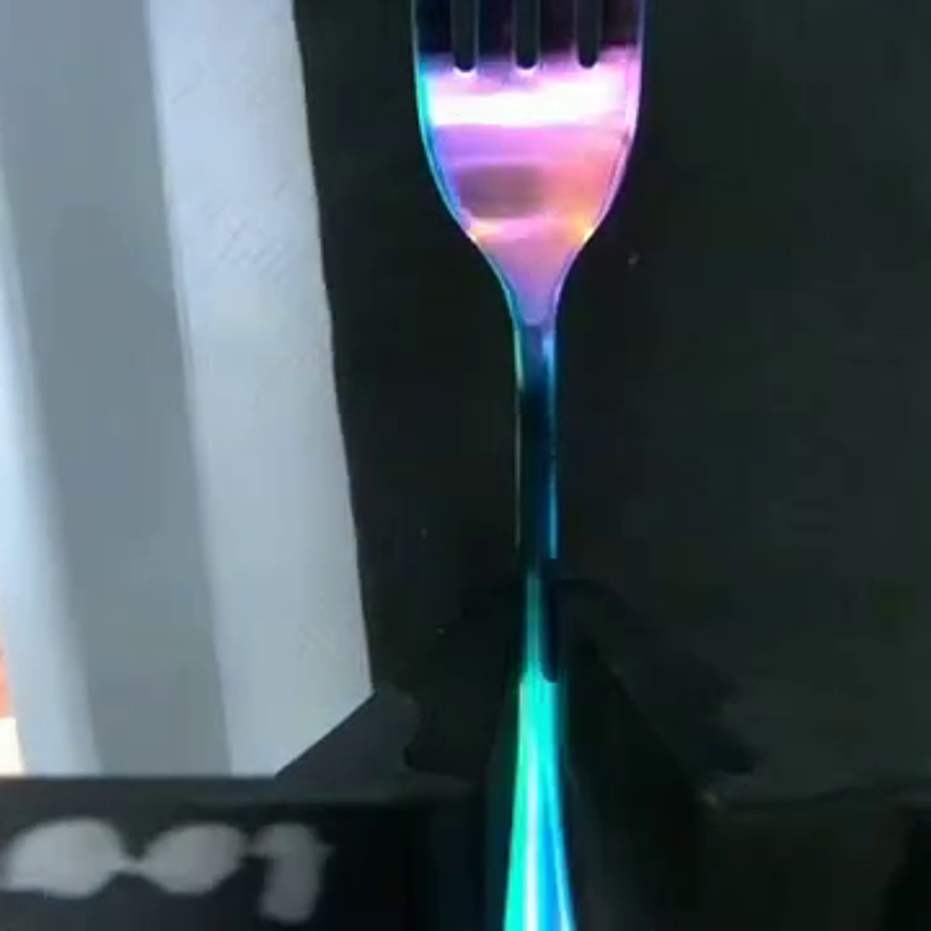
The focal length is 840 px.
The vertical component of the black napkin at (875, 389)'s offset from the gripper axis, in the wrist image, is 0.029 m up.
From the hand's current position, the black napkin at (875, 389) is to the right.
The depth at the fork at (526, 236) is 0.099 m.
In the wrist camera image, pointing straight at the fork at (526, 236) requires the gripper to move up.
Measured sideways from the fingers, the position of the fork at (526, 236) is 0.003 m left.
Along where the gripper points, the separation between its tips and the black napkin at (875, 389) is 0.007 m.
